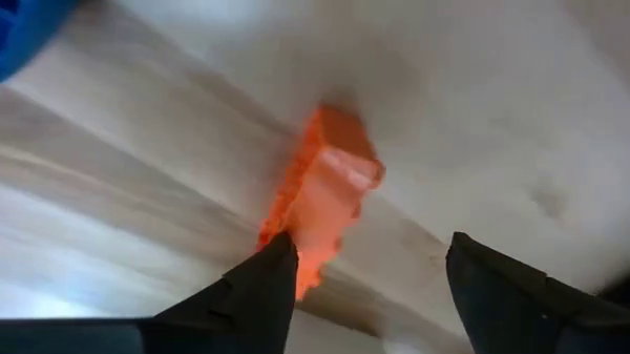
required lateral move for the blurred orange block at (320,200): Left.
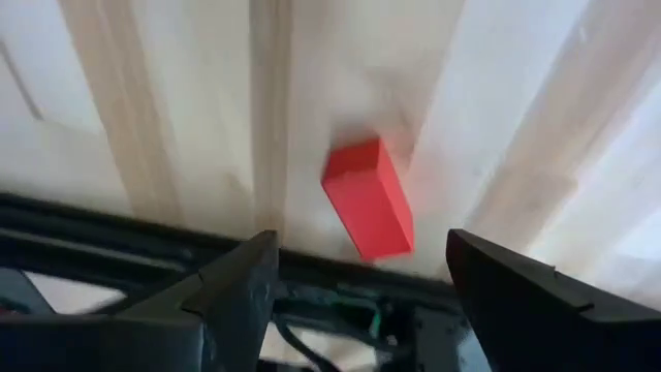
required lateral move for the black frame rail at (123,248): Left.
